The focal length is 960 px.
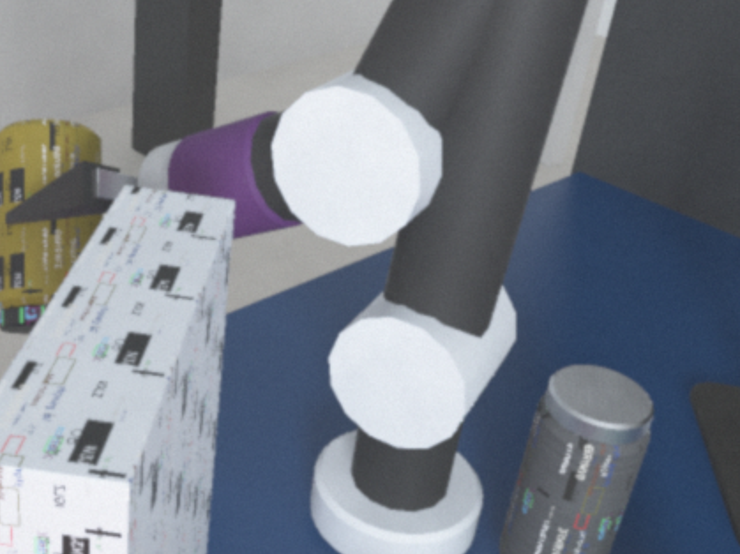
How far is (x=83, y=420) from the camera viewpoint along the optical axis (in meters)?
0.30

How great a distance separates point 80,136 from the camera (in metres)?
0.70

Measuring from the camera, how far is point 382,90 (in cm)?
49.5

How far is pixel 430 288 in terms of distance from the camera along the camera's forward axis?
21.72 inches

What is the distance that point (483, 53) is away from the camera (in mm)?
483

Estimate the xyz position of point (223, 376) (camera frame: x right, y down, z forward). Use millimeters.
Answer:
(-122, 83, 791)

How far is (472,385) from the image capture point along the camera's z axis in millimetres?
565

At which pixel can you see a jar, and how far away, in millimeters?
(45, 242), 678 millimeters

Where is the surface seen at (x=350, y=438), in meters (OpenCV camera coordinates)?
(-0.014, 0.116, 0.691)

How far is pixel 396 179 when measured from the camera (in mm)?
499

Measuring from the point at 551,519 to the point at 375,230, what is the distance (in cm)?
22.4

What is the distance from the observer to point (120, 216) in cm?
42.5

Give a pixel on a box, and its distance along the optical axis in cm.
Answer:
(101, 459), 28.8 cm
